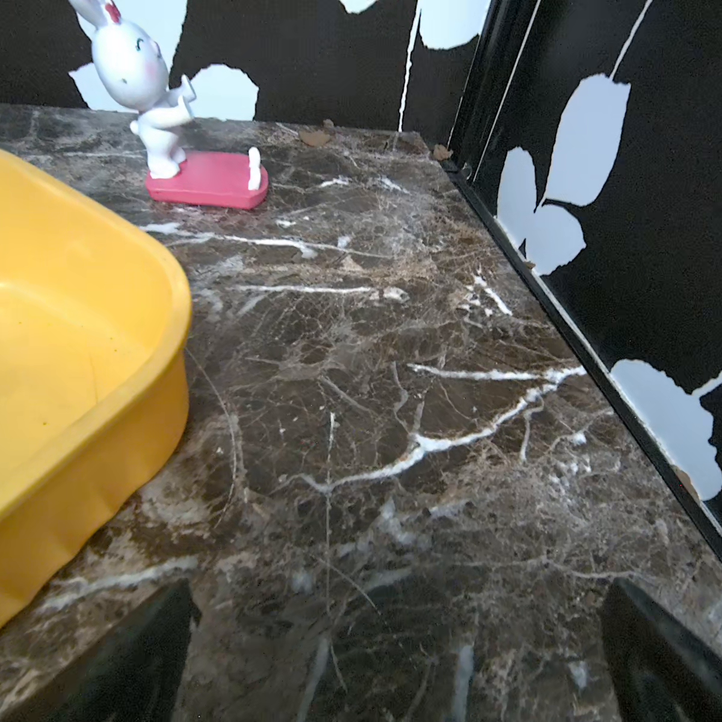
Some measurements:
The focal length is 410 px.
In the left-right direction, how far is the yellow bin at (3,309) from the fingers? Give it in meters.
left: 0.186 m
Along the line the hand is pointing, how far ahead of the fingertips does the yellow bin lie? Give it in meters.
0.121 m
From what the wrist cam shows, up or down to be dead-on the yellow bin?
up
